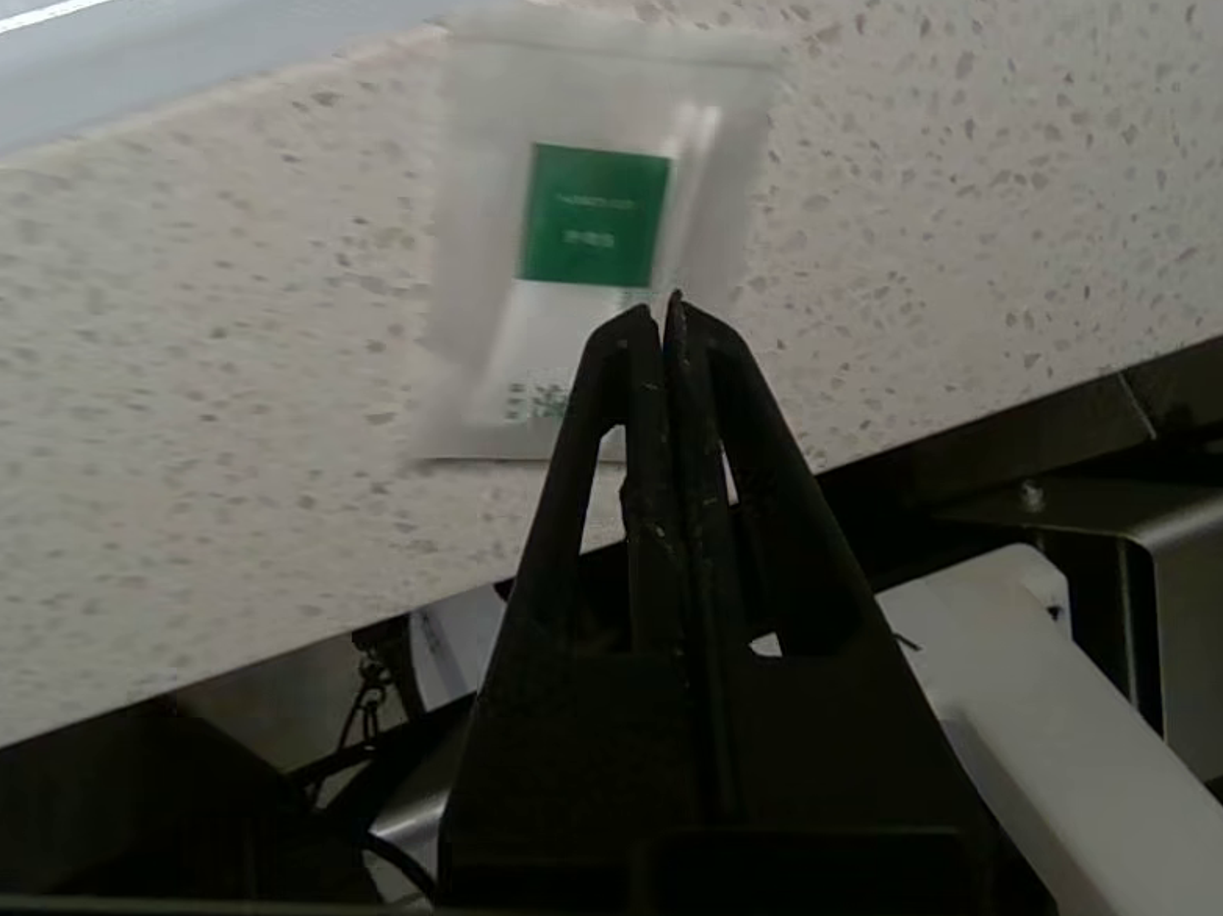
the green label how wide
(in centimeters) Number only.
2.8
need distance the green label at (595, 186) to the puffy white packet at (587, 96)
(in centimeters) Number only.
1.8
